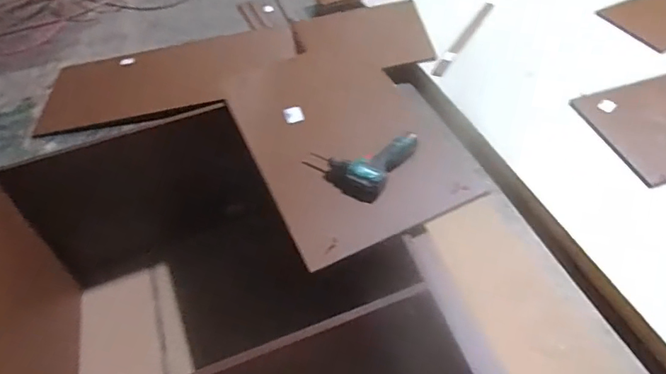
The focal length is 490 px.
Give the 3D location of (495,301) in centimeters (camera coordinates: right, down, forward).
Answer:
(57.5, 40.1, 172.5)

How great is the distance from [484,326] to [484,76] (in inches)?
41.65

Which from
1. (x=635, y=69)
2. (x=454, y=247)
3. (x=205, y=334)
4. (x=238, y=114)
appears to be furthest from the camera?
(x=635, y=69)

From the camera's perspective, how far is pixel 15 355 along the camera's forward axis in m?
1.438

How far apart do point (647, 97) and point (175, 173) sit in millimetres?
1715

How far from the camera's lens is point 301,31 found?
5.787 ft

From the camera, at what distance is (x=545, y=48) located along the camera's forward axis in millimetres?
2180

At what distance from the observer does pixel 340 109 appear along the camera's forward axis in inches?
57.76

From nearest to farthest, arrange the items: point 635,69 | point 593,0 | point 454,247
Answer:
point 454,247 → point 635,69 → point 593,0

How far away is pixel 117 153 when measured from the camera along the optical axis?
153.5cm

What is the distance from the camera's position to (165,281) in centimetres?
174.0

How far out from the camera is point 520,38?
223.5 cm

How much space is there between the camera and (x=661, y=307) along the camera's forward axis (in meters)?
1.402

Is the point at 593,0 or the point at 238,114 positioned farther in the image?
the point at 593,0

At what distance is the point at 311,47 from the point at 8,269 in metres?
1.110

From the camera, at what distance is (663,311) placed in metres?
1.394

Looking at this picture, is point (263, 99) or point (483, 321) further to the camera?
point (483, 321)

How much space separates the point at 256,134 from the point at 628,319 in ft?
3.929

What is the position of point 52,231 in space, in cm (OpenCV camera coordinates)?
(-84.4, 13.1, 153.6)

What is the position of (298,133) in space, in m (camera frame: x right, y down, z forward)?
(-0.097, -0.157, 1.416)

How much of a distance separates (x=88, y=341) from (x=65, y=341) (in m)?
0.066

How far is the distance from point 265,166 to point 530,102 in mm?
1218

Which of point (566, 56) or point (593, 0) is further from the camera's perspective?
point (593, 0)
